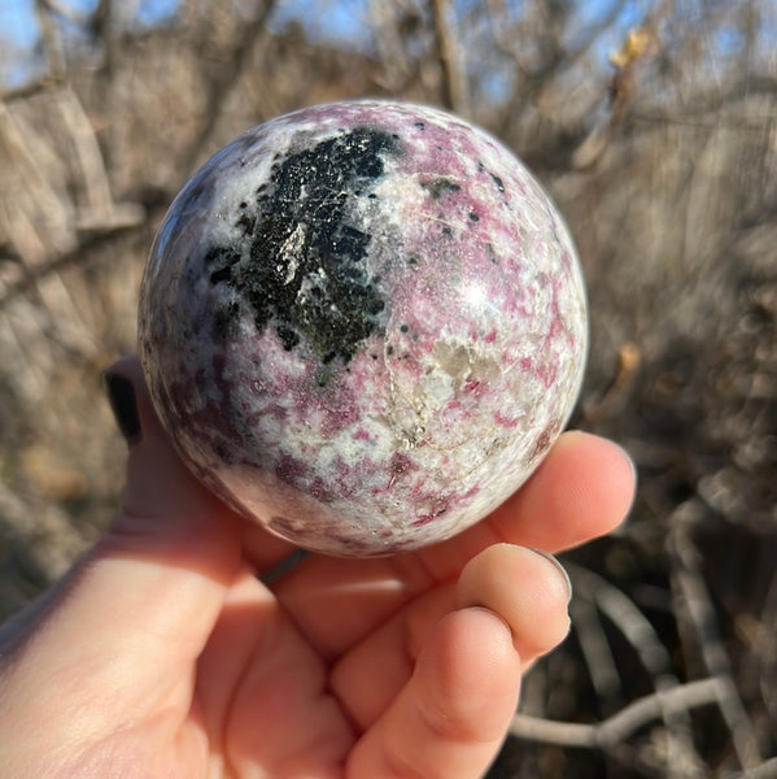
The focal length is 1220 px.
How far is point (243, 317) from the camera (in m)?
0.185
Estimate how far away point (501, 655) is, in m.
0.195
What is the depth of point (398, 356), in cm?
18.3
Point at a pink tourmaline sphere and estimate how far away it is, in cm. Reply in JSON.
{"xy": [365, 327], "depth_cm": 18.3}
